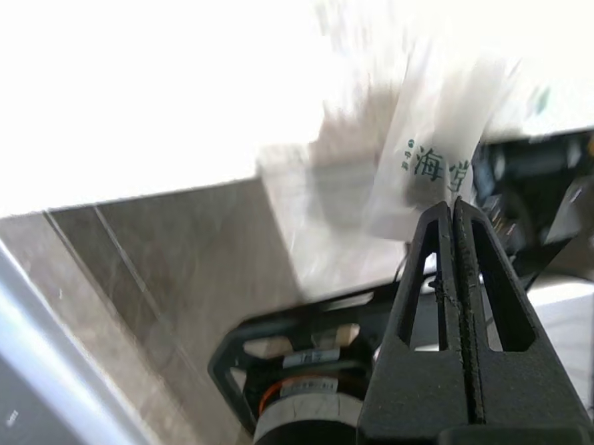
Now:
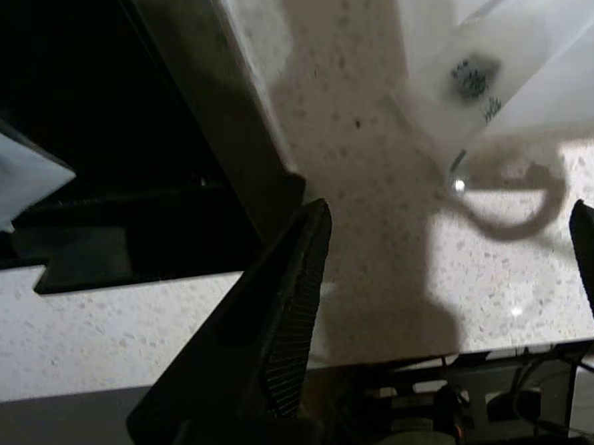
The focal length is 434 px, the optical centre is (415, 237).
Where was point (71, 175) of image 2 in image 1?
out of view
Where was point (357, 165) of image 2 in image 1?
out of view
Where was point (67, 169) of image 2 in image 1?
out of view
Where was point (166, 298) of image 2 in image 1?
out of view
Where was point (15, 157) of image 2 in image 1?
out of view
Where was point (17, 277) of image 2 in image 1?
out of view
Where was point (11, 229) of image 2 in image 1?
out of view
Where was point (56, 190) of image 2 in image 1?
out of view
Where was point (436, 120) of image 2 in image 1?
out of view
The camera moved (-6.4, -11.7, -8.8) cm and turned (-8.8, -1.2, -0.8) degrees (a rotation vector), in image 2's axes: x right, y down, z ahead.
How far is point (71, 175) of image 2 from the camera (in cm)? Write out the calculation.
Same point in image 1: out of view, so can't triangulate
Depth ~ 15.3 cm
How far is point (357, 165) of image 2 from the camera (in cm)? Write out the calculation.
Same point in image 1: out of view, so can't triangulate
Depth ~ 16.5 cm
